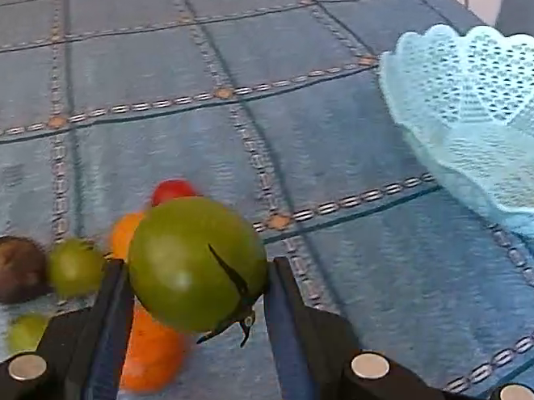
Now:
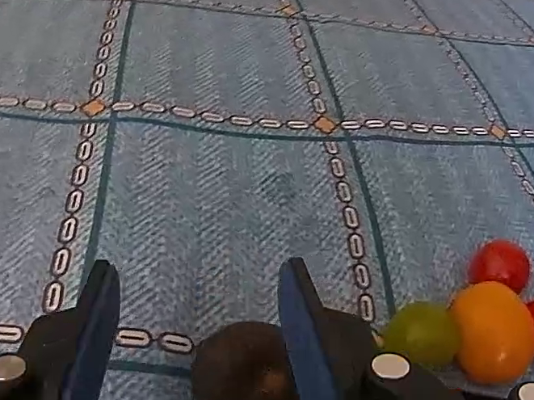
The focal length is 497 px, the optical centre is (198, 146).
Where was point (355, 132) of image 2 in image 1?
[80, 122]
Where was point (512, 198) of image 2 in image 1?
[222, 146]
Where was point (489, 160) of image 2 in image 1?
[206, 119]
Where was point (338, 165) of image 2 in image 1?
[59, 150]
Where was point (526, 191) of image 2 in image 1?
[239, 137]
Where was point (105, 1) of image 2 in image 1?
out of view
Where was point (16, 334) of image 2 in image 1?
out of view
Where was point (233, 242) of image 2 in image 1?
out of view
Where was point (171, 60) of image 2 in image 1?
out of view
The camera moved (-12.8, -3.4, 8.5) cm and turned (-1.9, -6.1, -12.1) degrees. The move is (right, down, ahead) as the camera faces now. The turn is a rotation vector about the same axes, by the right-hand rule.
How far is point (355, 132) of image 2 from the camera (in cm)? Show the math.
In image 1: (80, 122)
Lens distortion: small
Without the rotation = (80, 122) rotated by (1.9, 6.1, 12.1) degrees = (143, 88)
Parallax in x = 143 - 355 = -212 px
Pixels from centre = 143 - 198 = -55 px
Depth = (focal length * move right - pixels from centre * move ahead) / parallax = (497 * (-12.8) - (-55) * 8.5) / (-212) = (-6361.6 - (-467.5)) / (-212) = -5894.1 / (-212) = 27.8 cm
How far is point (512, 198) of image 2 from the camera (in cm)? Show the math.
In image 1: (222, 146)
Lens distortion: too large to triangulate
Depth ~ 24.1 cm
